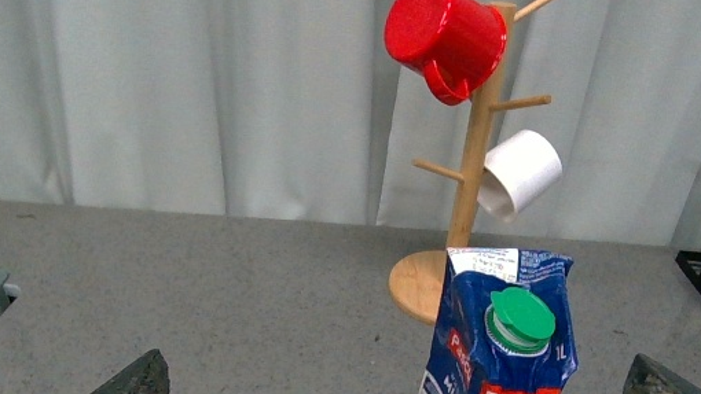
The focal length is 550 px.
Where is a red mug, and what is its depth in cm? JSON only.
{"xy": [444, 36], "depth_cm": 39.3}
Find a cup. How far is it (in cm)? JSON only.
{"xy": [521, 168], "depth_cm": 51.3}
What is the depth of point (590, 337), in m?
0.551
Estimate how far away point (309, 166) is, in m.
0.671
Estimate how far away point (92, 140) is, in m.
0.668
